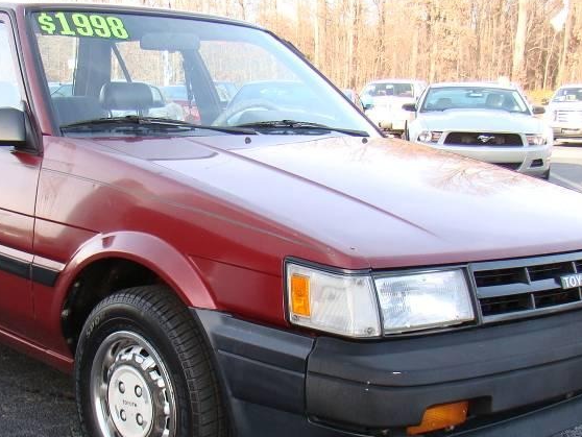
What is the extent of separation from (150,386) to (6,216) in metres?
0.99

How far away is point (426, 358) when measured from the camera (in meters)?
2.34

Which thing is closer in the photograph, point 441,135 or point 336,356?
point 336,356

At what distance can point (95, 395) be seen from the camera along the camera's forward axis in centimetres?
298

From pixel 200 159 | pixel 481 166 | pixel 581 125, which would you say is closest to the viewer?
pixel 200 159

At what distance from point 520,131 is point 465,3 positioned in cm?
3153

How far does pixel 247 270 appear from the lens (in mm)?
2513

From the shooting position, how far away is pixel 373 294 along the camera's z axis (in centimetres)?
237

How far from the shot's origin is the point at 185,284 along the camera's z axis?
8.65 feet

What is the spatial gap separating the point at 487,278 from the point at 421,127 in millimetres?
10187

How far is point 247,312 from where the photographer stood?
2.50 metres

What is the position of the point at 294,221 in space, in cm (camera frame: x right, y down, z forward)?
(1, 1, 255)

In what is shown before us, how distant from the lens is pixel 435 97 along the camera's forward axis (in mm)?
14403

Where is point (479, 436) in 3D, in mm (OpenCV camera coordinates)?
(531, 615, 2521)

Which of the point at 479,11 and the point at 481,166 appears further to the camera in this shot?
the point at 479,11

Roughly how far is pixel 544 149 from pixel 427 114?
2.08 m

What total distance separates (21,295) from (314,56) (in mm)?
38393

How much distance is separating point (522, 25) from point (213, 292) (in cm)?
3295

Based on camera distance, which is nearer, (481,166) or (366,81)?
(481,166)

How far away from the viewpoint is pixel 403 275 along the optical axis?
7.96 feet

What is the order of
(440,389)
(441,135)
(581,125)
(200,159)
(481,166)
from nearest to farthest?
(440,389), (200,159), (481,166), (441,135), (581,125)

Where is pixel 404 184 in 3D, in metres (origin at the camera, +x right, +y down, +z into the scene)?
(0.39, -0.12, 3.11)

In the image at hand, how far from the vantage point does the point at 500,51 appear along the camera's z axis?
45201 mm
